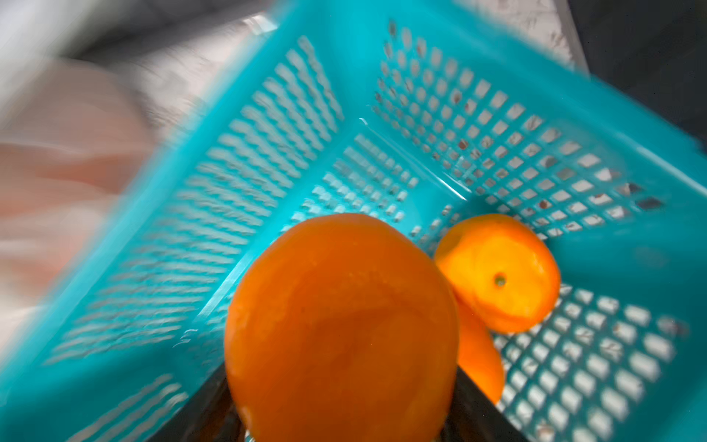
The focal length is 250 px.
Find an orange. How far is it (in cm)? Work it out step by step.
Pixel: (497, 263)
Edges: (466, 303), (536, 235)
Apparent span = sqrt((536 - 466)^2 + (303 - 235)^2) = 98 px
Actual span ≈ 5.7 cm
Depth = focal length * actual span / apparent span = 250 * 5.7 / 98 = 14.5 cm
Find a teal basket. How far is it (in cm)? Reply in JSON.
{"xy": [391, 112], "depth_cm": 20.2}
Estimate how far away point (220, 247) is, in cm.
20.5
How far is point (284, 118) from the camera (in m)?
0.174
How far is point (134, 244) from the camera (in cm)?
14.9
